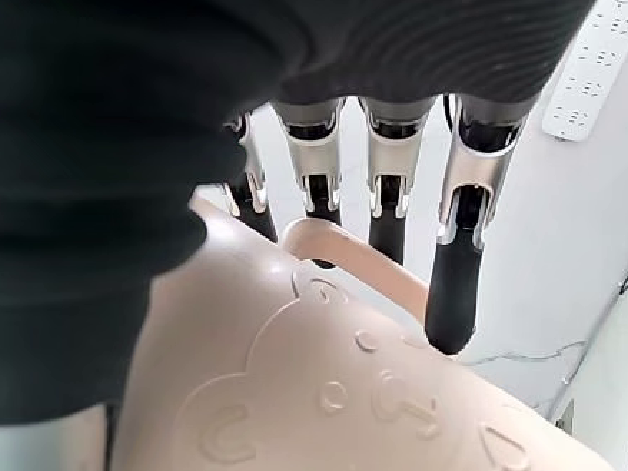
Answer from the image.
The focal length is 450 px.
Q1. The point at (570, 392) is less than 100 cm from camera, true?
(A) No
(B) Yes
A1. (B) Yes

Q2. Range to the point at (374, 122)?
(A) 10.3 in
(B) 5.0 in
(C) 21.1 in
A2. (B) 5.0 in

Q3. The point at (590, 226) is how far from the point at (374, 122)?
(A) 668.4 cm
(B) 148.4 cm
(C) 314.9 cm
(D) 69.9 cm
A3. (D) 69.9 cm

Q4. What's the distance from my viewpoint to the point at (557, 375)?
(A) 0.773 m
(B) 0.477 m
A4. (A) 0.773 m

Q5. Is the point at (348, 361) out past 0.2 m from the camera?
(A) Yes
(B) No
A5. (B) No

